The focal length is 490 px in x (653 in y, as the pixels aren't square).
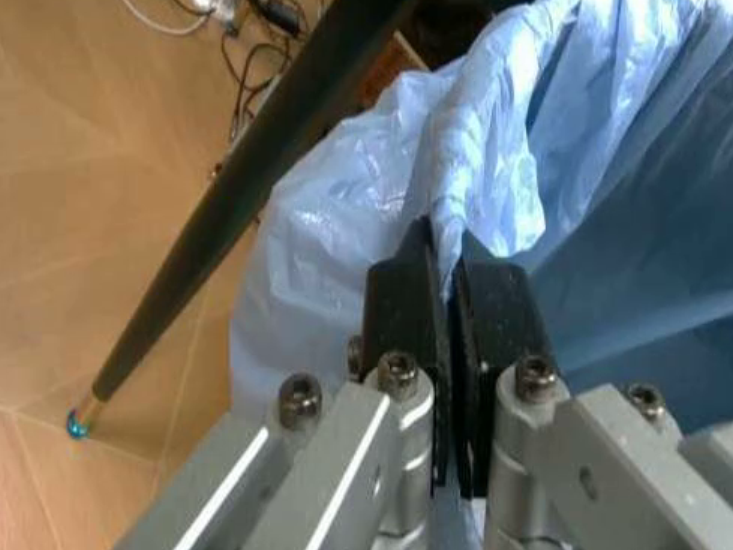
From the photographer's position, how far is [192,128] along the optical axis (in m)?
1.008

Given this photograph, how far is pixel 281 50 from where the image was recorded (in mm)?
1248

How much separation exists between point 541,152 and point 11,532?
744 millimetres

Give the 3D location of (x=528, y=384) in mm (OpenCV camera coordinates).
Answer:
(26, 13, 76)

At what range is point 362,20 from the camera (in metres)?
0.336

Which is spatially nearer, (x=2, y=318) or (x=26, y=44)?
(x=2, y=318)

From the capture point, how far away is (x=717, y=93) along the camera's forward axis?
0.169m

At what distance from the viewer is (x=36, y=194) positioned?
0.794m

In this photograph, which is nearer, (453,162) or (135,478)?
(453,162)

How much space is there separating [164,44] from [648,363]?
3.497ft

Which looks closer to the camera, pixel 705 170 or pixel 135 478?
pixel 705 170

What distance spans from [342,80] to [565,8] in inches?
9.51

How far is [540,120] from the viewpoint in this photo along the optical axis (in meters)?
0.165

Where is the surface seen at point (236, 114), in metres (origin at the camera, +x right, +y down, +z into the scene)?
(-0.287, -0.269, 1.086)

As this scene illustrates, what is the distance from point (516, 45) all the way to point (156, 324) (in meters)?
0.513

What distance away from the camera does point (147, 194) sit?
0.902 meters

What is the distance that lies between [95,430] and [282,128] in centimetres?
53.0

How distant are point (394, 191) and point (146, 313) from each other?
0.479 metres

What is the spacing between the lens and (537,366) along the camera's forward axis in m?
0.079

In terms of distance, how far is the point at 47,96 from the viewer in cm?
85.5

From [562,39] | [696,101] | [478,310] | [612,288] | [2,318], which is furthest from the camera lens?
[2,318]

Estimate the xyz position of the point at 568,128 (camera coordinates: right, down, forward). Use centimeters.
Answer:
(7.4, -4.0, 17.1)

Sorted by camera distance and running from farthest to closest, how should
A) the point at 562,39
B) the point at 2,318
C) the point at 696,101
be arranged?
1. the point at 2,318
2. the point at 696,101
3. the point at 562,39
